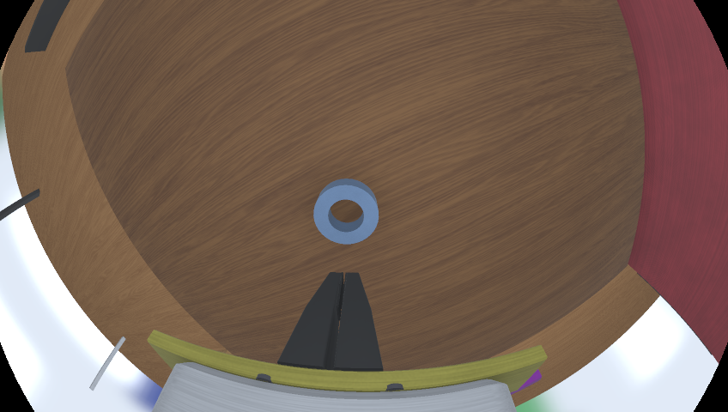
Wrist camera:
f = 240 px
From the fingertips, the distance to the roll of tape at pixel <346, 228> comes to 12.2 cm.
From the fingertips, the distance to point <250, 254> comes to 19.2 cm.
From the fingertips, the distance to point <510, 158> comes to 20.9 cm.
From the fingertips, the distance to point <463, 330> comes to 31.0 cm.
